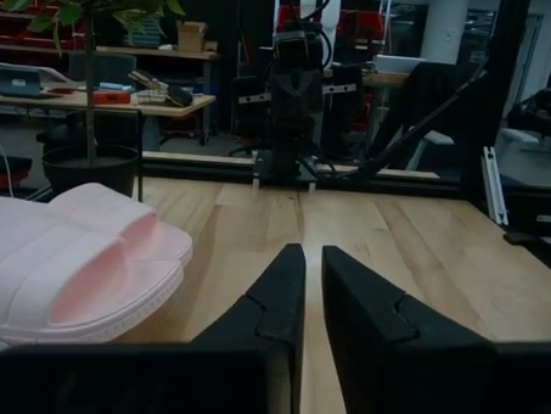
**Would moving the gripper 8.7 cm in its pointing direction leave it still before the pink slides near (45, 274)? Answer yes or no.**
Yes.

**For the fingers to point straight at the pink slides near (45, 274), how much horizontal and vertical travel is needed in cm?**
Left: 15.8 cm, down: 7.5 cm.

